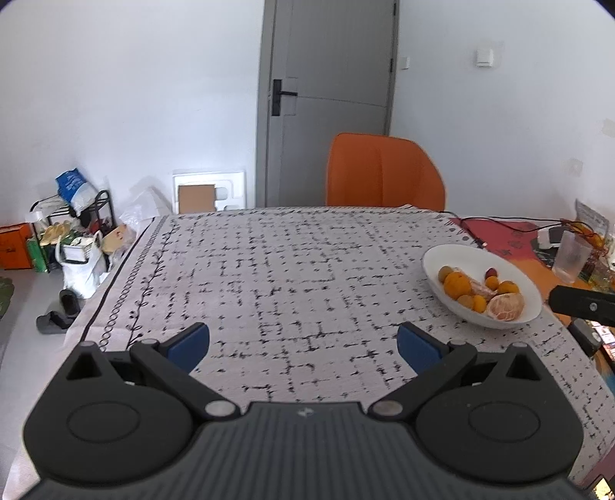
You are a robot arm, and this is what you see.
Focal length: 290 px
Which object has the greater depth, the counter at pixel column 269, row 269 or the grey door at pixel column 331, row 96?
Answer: The grey door is more distant.
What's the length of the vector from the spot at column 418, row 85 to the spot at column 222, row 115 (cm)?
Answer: About 118.3 cm, straight-line.
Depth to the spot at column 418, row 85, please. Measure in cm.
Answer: Roughly 137.1 cm from the viewpoint.
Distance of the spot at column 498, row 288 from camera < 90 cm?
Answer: yes
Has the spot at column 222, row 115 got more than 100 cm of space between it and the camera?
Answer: yes
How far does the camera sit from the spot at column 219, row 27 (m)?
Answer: About 1.233 m.
